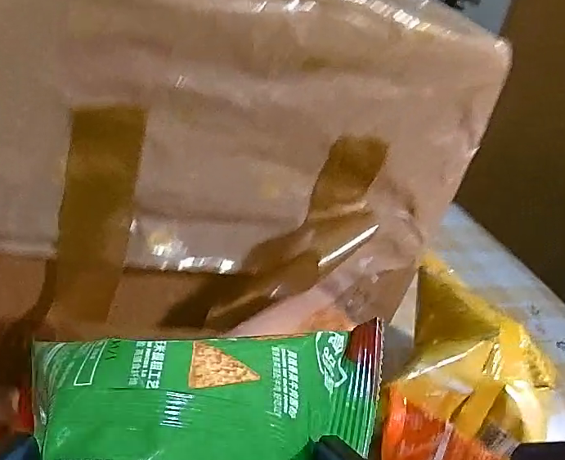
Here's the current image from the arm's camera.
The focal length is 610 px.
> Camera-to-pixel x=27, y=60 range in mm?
190mm
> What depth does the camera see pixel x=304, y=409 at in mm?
140mm
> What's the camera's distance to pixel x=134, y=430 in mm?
124mm
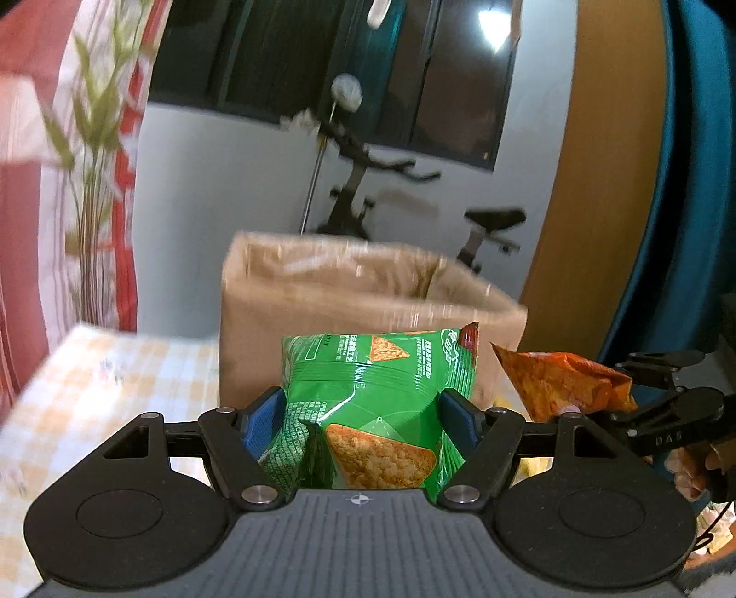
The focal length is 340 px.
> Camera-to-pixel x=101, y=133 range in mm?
460mm
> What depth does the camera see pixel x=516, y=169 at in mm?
1290mm
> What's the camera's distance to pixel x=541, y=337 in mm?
882mm
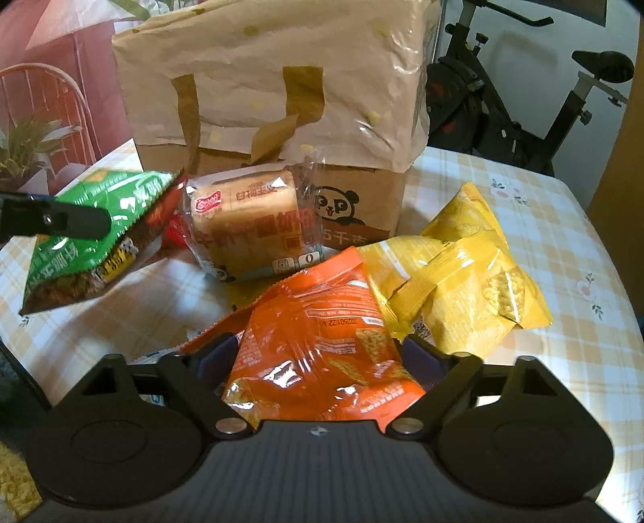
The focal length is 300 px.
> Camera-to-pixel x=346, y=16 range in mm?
127mm
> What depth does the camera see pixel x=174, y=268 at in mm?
259mm
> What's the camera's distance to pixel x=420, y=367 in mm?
104mm
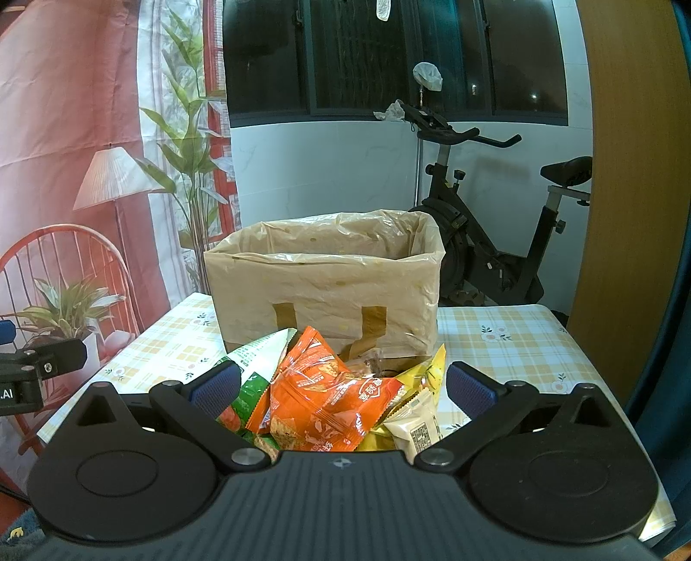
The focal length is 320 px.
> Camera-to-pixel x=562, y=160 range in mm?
1067mm
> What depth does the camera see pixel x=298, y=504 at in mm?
43mm
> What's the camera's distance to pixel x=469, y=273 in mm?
1438mm
